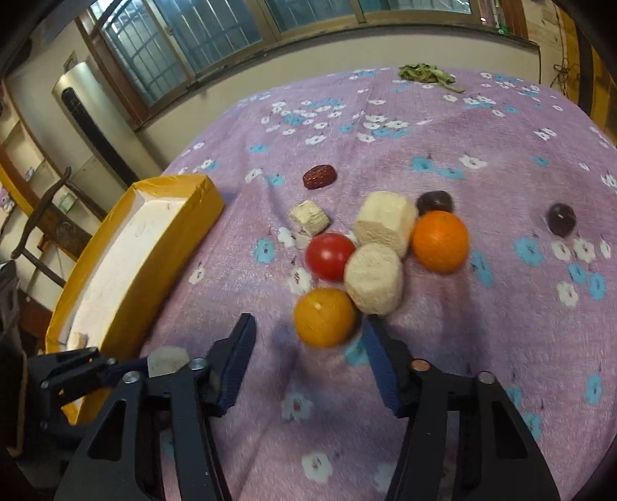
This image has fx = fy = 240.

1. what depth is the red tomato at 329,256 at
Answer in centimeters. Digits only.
13
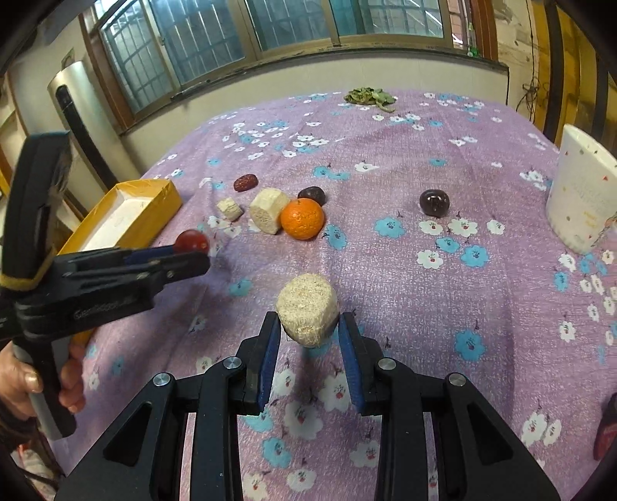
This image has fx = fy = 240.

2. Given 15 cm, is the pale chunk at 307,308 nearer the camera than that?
Yes
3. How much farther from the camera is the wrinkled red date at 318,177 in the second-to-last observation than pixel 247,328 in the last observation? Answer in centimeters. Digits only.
4
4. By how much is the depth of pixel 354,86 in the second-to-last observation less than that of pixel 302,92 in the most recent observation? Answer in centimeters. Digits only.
68
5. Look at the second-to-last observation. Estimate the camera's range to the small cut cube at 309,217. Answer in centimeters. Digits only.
16
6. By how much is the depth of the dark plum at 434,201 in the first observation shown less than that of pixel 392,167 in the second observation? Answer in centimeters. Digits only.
11
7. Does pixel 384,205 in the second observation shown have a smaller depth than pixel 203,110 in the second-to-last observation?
Yes
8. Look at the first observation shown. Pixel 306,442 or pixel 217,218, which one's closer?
pixel 306,442
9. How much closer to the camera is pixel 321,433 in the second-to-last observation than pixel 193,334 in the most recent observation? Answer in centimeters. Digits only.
7
